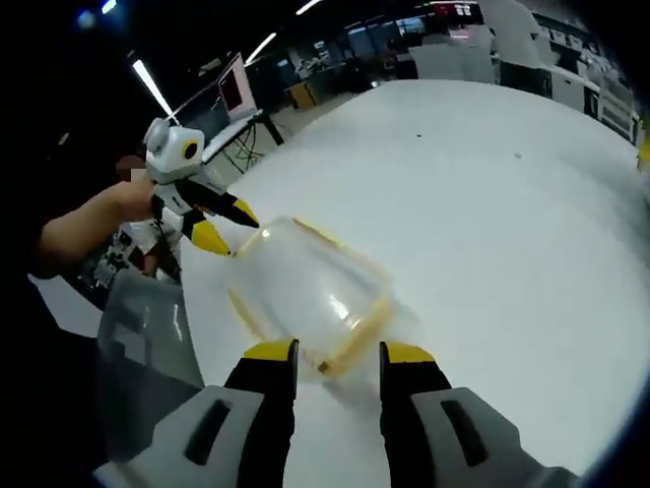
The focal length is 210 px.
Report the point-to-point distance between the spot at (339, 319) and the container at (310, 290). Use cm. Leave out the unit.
5.8
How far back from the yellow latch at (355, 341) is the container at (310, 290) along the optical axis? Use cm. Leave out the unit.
6.1
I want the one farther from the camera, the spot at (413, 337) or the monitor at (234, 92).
monitor at (234, 92)
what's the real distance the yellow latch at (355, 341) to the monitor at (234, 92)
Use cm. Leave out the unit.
90.6
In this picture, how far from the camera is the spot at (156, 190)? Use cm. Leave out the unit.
18.7
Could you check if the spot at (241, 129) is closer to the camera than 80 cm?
yes
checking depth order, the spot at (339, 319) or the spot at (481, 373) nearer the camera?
spot at (481, 373)
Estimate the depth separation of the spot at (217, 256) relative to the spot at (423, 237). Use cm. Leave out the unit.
16.8
